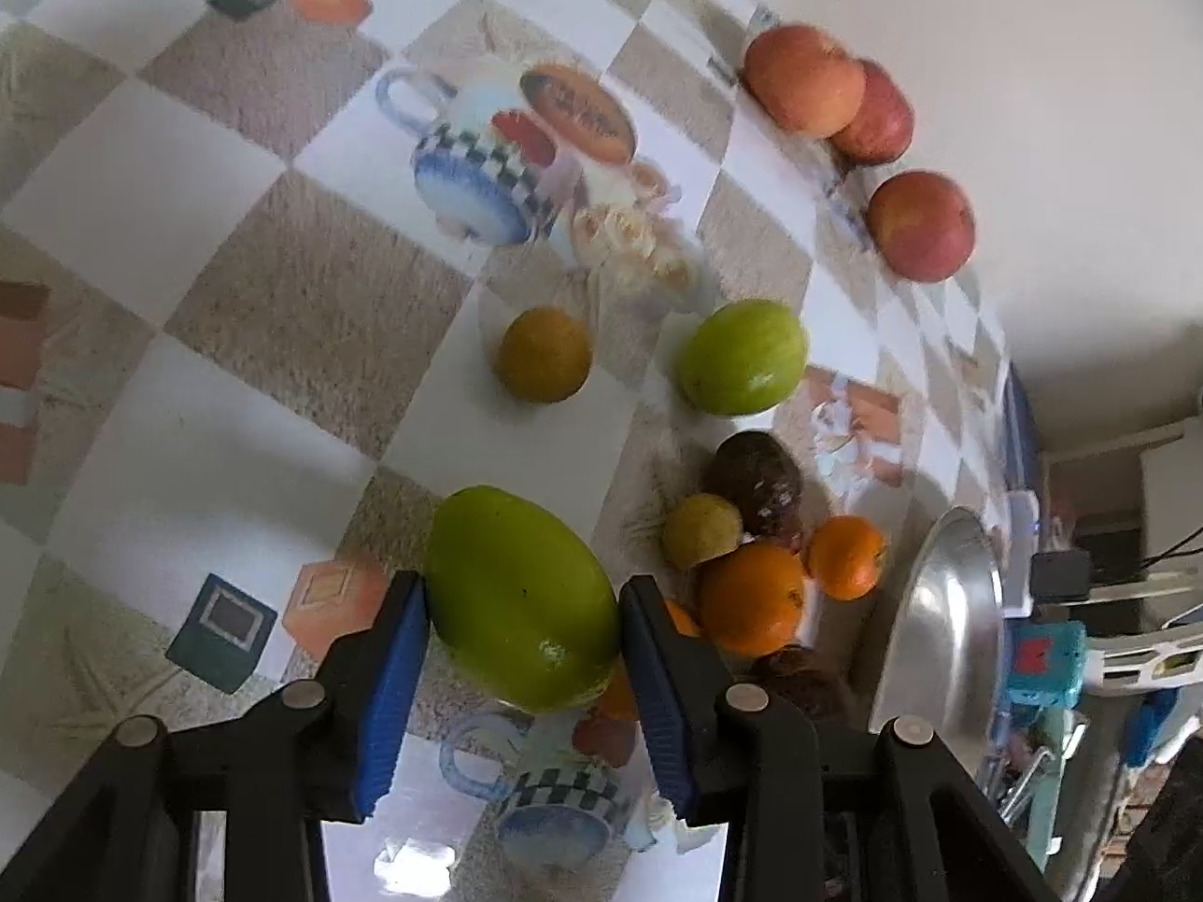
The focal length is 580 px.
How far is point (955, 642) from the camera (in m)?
0.294
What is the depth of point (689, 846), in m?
0.169
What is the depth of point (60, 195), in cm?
10.9
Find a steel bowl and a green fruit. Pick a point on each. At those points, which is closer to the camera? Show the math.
Steel bowl: at (940, 666), depth: about 28.2 cm
Green fruit: at (519, 594), depth: about 10.6 cm
Comparison: 10.6 < 28.2
Answer: green fruit
